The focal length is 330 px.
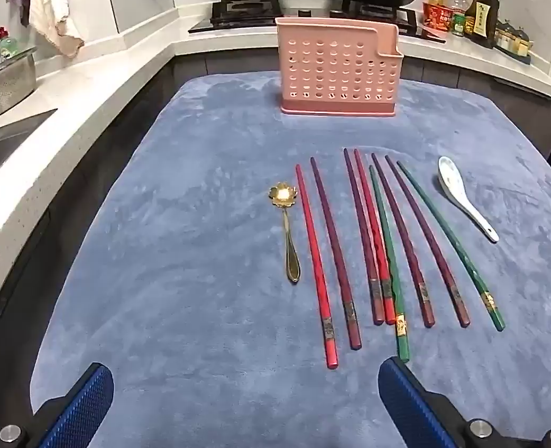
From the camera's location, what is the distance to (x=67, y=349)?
0.22m

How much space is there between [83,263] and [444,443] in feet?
1.10

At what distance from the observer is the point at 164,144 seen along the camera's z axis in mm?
437

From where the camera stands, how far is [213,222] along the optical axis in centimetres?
32.3

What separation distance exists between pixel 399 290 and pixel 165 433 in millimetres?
216

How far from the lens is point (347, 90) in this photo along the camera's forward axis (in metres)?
0.46

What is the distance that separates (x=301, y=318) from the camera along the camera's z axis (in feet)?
0.81

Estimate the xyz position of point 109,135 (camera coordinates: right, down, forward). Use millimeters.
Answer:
(-271, -157, 481)

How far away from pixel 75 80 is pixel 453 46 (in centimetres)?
103.4

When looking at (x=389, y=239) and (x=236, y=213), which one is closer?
(x=389, y=239)

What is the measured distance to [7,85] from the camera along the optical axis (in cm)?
50.9

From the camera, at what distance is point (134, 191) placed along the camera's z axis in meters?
0.37

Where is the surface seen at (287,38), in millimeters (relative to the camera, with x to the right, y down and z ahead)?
(22, -260, 402)

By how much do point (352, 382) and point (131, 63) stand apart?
71.3 centimetres

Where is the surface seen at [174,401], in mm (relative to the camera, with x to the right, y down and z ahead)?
(-71, 126, 199)

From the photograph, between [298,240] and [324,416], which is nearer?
[324,416]

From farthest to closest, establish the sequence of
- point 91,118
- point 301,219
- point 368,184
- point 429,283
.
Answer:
point 91,118 > point 368,184 > point 301,219 > point 429,283

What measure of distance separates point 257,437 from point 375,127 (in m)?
0.43

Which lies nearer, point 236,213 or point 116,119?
point 236,213

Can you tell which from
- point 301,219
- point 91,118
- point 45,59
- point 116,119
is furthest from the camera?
point 45,59

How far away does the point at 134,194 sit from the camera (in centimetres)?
36.3

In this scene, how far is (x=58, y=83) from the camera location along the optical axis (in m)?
0.60

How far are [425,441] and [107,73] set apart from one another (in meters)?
0.75
